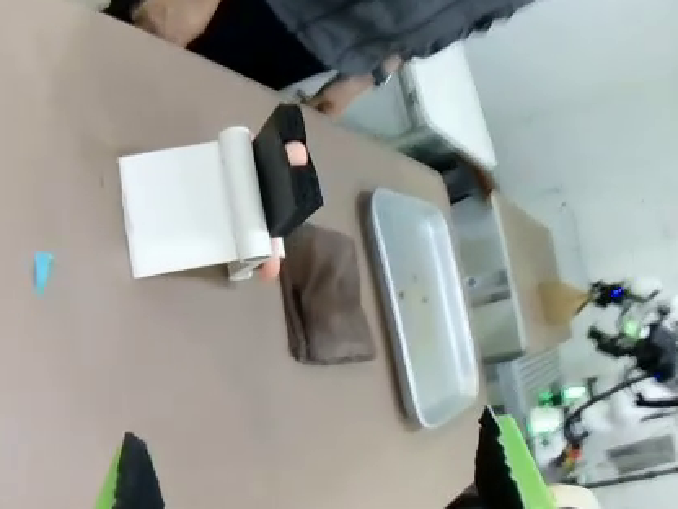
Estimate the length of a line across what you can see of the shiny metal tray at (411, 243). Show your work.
Actual size ≈ 37.1 cm
Opposite edges: (401, 195), (448, 421)
Size in pixels = sqrt((448 - 401)^2 + (421 - 195)^2) = 231 px
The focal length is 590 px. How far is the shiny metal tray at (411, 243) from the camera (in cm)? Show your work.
Depth = focal length * actual size / size in pixels = 590 * 37.1 / 231 = 94.8 cm
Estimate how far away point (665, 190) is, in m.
3.59
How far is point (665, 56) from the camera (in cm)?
323.2
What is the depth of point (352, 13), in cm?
72.2
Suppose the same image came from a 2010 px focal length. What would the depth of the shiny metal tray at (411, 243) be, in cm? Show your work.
Depth = focal length * actual size / size in pixels = 2010 * 37.1 / 231 = 322.8 cm
